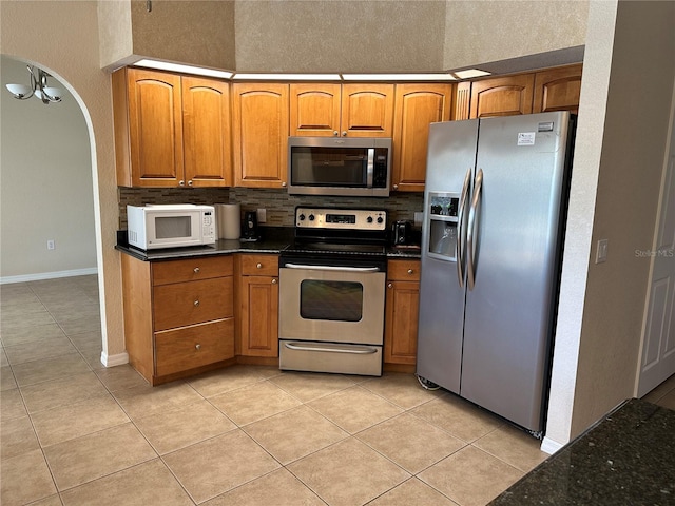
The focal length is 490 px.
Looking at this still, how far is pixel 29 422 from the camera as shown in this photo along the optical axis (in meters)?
2.89

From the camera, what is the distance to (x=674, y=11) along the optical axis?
2.61 meters

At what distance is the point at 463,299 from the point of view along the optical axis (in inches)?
118

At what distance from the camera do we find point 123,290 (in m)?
3.70

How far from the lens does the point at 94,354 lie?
12.9 ft

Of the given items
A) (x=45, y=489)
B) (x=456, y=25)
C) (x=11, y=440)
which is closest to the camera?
(x=45, y=489)

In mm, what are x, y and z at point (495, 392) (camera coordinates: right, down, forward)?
(935, 828, 2904)

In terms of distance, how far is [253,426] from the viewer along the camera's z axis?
9.44ft

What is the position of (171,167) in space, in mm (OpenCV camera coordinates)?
(-1203, -622, 3547)

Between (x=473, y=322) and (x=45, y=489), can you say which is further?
(x=473, y=322)

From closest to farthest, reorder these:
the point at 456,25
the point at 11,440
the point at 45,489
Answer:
the point at 45,489 → the point at 11,440 → the point at 456,25

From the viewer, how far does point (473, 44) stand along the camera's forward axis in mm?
3082

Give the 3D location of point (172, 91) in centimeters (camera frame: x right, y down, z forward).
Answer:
(-117, -115, 347)

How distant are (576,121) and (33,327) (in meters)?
4.75

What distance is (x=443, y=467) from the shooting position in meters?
2.50

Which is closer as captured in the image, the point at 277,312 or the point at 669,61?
the point at 669,61

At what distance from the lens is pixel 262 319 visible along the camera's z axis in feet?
12.0

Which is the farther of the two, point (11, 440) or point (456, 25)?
point (456, 25)

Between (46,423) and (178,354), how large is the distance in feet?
2.80

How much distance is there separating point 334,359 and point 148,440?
136cm

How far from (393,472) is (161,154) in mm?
2583

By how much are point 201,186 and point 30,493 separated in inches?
87.3

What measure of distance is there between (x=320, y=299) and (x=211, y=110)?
64.3 inches
